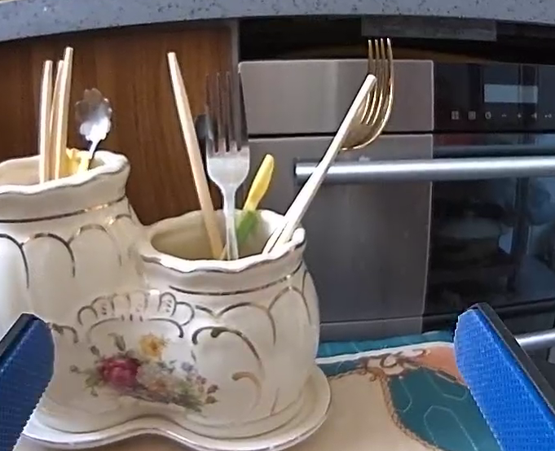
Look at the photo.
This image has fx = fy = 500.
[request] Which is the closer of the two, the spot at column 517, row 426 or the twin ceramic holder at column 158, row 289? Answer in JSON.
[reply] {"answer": "spot at column 517, row 426"}
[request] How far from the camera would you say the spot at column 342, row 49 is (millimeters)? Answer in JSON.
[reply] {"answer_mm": 502}
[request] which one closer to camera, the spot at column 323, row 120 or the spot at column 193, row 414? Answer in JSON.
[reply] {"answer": "spot at column 193, row 414"}
